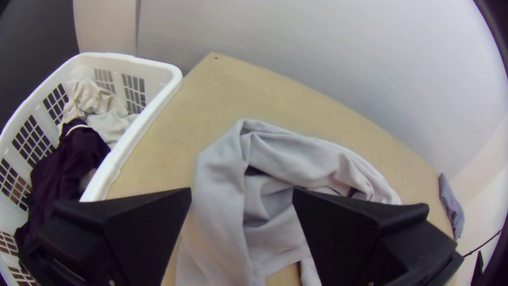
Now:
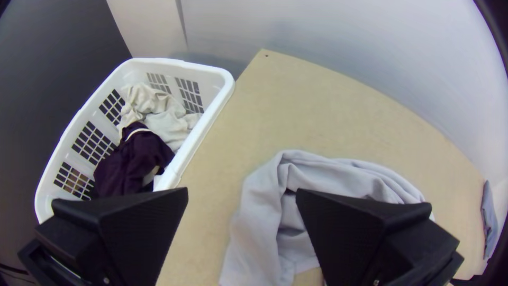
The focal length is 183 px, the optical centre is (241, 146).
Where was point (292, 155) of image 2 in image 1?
[253, 126]
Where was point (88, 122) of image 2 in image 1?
[30, 116]
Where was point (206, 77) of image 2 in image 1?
[154, 72]
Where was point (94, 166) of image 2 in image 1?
[32, 169]
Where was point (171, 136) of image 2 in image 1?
[111, 137]
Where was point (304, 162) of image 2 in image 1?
[266, 135]
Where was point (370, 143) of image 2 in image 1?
[322, 139]
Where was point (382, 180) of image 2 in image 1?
[348, 157]
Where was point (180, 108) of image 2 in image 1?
[122, 110]
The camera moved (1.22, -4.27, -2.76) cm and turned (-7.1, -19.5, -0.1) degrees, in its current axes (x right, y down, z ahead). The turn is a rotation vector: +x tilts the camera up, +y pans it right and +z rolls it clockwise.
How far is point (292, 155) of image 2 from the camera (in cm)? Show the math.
In image 1: (253, 126)
Lens distortion: small
With the camera's turn undone = (253, 126) rotated by (7.1, 19.5, 0.1) degrees = (321, 100)
Parallax in y = 100 - 155 = -55 px
Pixels from centre = 100 - 146 = -46 px
Depth = (focal length * move down - pixels from centre * move ahead) / parallax = (183 * (-4.27) - (-46) * (-2.76)) / (-55) = (-781.41 - 126.96) / (-55) = -908.37 / (-55) = 16.5 cm
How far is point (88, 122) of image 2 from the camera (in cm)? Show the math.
In image 1: (30, 116)
Lens distortion: too large to triangulate
Depth by eye: about 39.1 cm
